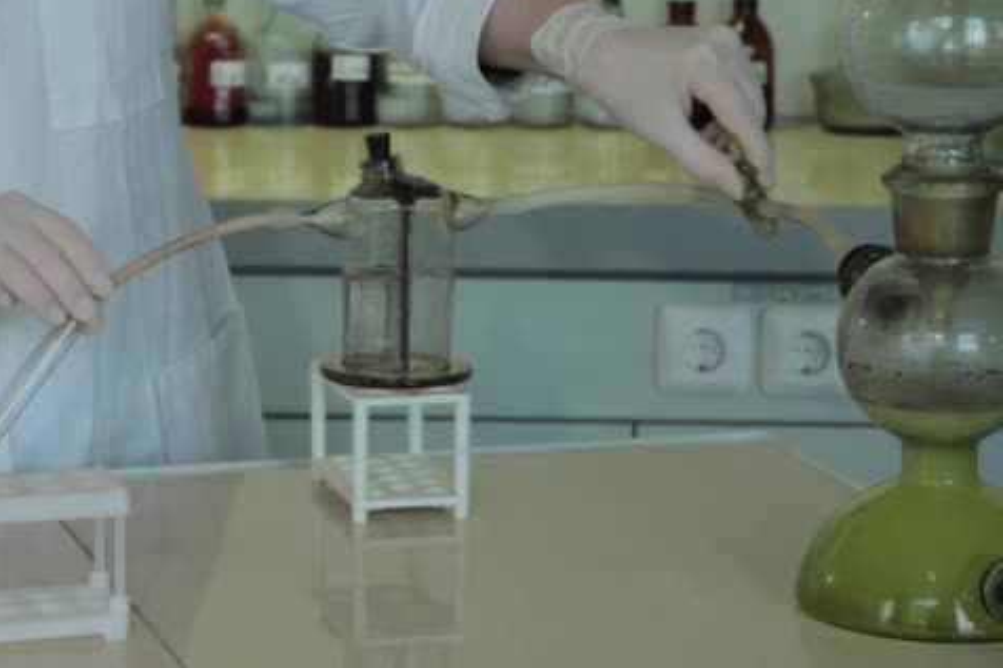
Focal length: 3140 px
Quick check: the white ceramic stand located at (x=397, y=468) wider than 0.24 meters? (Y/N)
N
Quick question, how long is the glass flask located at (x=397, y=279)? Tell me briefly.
Estimated 0.16 meters.
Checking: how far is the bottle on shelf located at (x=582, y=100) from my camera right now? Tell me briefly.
It's roughly 3.13 meters from the lens.
